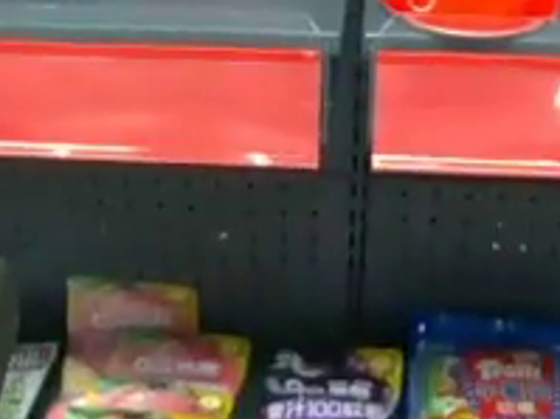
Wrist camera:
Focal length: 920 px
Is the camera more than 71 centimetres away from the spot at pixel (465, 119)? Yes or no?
no
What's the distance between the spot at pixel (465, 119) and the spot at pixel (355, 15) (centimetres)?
around 7 centimetres
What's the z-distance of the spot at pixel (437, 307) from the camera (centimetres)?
around 76 centimetres
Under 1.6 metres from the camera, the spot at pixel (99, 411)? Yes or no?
yes
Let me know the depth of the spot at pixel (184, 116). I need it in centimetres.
around 32 centimetres
